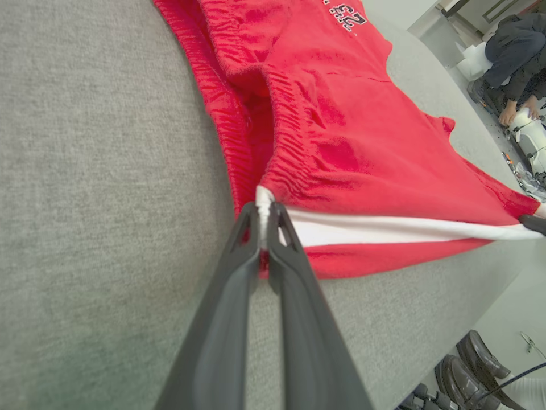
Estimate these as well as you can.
**For this image, determine the depth of the white machine at (540, 148). Use inches. Just the number.**
87.4

**At what distance from the camera does the point at (193, 189) appear? Use inches. Just the number.**
5.1

**For this image, determine the depth of the person at (533, 51). Use inches. Just the number.**
84.0

**Quick one: how much further out is the point at (535, 42) than the point at (412, 322)? Use inches. Just the number.**
75.2

**Give me the direct distance from the point at (519, 160) to the point at (193, 189). Use inches. Just the number.**
118.3

**Would the point at (496, 190) be more than 7 inches from the camera in this shot?**
yes

